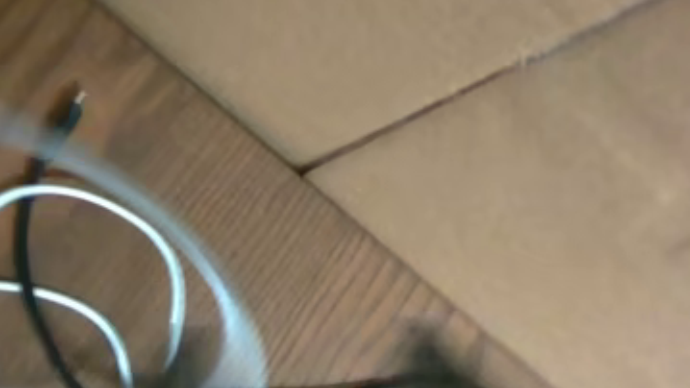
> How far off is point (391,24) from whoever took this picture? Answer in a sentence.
The range from the camera to point (391,24) is 7.4 inches.
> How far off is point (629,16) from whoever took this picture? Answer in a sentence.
The range from the camera to point (629,16) is 6.0 inches.
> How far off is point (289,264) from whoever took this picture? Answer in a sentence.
The range from the camera to point (289,264) is 11.2 inches.
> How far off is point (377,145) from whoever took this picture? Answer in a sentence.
The range from the camera to point (377,145) is 9.5 inches.
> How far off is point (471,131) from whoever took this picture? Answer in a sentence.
The range from the camera to point (471,131) is 8.3 inches.
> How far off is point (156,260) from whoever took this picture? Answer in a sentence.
The range from the camera to point (156,260) is 10.1 inches.
